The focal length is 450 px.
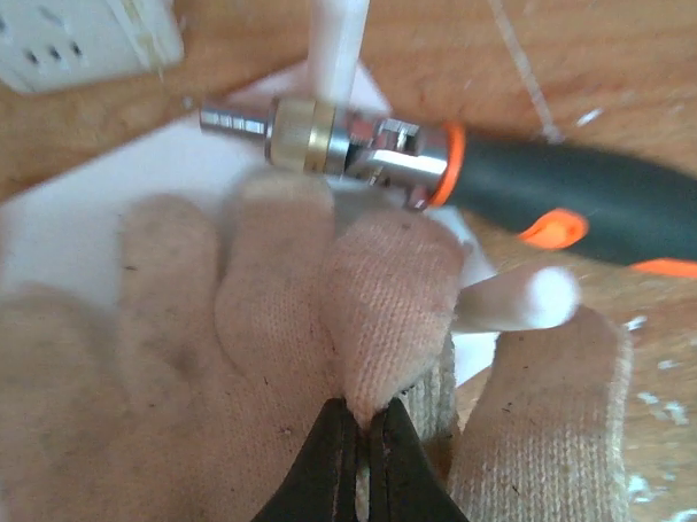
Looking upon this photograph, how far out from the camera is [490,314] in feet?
0.33

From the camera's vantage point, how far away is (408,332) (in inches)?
3.52

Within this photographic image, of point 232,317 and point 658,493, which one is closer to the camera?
point 232,317

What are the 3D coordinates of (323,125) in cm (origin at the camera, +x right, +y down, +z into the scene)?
(-0.7, -3.8, 12.6)

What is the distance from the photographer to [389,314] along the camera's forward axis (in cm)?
9.2

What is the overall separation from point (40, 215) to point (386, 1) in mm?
149

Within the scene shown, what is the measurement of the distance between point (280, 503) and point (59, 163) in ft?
0.49

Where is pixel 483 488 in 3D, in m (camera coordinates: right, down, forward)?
(0.025, 0.041, 0.080)

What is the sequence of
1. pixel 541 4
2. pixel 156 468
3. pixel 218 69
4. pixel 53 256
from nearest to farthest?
pixel 156 468, pixel 53 256, pixel 218 69, pixel 541 4

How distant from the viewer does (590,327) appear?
9.3 cm

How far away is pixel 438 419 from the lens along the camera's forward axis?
91mm

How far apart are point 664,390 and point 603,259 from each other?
60 mm

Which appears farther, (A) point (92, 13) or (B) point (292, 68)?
(B) point (292, 68)

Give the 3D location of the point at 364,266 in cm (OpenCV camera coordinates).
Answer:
(0.4, 0.1, 10.2)

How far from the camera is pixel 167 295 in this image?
5.01 inches

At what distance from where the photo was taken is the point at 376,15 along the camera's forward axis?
0.589 ft

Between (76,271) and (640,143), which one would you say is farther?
(640,143)

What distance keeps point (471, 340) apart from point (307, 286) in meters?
0.06

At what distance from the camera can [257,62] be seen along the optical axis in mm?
171

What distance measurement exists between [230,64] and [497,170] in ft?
0.35

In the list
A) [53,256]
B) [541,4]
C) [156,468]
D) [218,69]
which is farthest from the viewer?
[541,4]

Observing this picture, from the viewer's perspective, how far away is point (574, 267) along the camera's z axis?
0.551 feet

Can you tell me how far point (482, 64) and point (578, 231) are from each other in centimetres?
8.6
